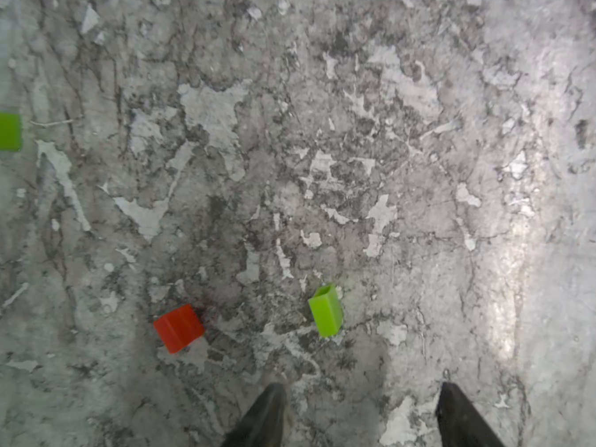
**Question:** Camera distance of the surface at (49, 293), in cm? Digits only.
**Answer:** 17.9

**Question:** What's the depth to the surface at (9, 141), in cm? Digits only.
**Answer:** 17.4

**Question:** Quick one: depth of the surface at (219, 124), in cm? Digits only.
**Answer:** 14.8

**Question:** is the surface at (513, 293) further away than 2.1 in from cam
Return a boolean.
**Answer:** True

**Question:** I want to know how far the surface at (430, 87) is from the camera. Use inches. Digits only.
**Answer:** 4.7

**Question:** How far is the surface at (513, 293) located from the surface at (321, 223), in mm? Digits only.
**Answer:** 89

